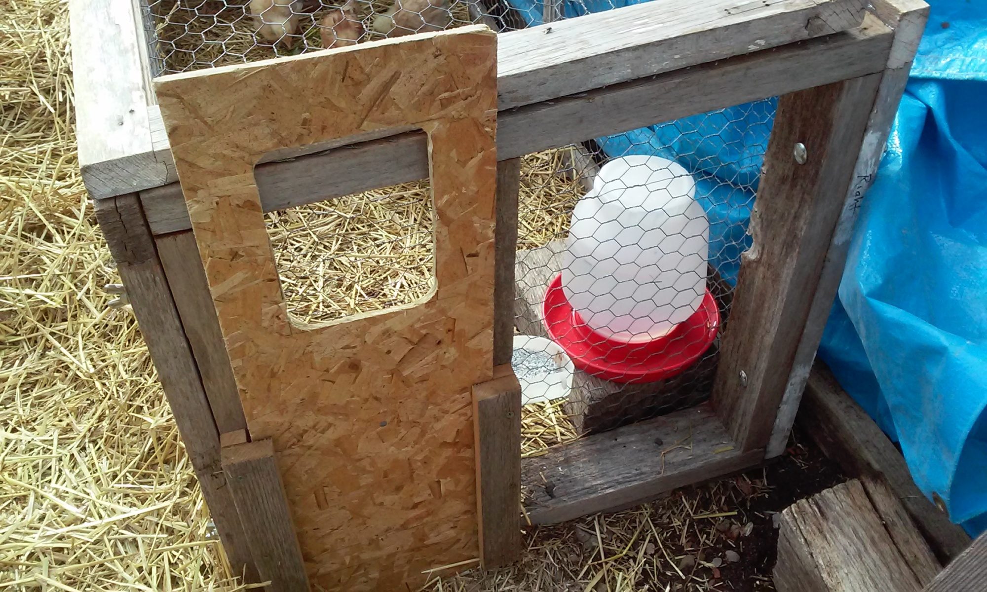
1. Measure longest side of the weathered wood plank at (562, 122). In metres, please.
0.80 metres
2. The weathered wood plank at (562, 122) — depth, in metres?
1.31 metres
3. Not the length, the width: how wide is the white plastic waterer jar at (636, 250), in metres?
0.19 metres
